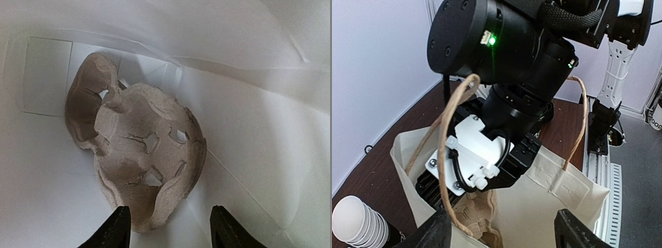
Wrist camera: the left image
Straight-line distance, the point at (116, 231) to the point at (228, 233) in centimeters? 5.3 cm
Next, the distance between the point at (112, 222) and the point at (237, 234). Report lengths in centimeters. 5.8 cm
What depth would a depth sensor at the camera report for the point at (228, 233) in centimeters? 6.6 cm
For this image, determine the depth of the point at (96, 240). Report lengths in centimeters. 5.7 cm
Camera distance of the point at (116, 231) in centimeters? 7.1 cm
